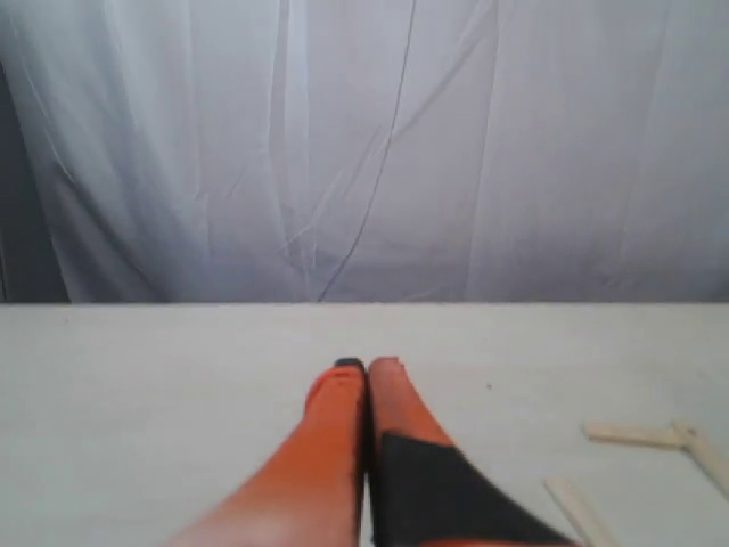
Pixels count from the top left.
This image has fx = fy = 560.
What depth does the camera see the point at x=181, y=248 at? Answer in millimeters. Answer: 839 mm or so.
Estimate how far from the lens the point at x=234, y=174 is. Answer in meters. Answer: Roughly 0.793 m.
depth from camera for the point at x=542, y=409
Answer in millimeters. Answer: Approximately 541 mm.
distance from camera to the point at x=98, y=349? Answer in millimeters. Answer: It's roughly 576 mm from the lens.
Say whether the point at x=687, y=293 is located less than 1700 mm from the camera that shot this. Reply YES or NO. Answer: YES.
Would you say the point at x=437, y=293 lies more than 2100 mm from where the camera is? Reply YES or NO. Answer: NO.
